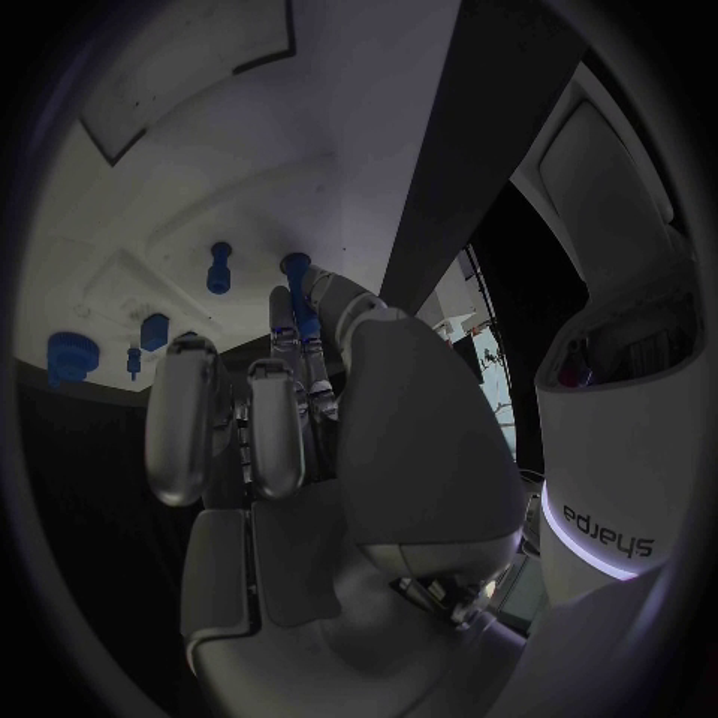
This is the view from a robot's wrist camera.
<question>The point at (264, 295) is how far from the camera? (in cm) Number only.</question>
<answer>16</answer>
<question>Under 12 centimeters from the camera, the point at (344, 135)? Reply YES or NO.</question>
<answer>YES</answer>
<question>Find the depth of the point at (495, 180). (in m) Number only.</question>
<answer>0.12</answer>
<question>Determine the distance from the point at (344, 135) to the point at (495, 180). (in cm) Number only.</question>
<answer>14</answer>
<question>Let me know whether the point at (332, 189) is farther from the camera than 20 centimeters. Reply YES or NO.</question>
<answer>NO</answer>
